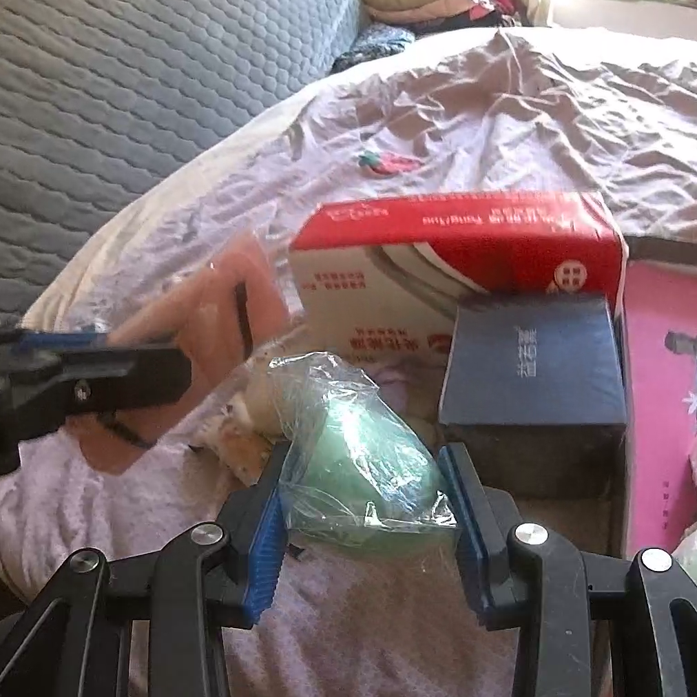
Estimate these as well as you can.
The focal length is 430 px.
Looking at the picture, what's the actual width of the crinkled plastic bag near (360, 479) (m)? Digits only. -> 0.036
Which of the grey padded headboard or the crinkled plastic bag near (360, 479) is the shorter distance from the camera? -> crinkled plastic bag
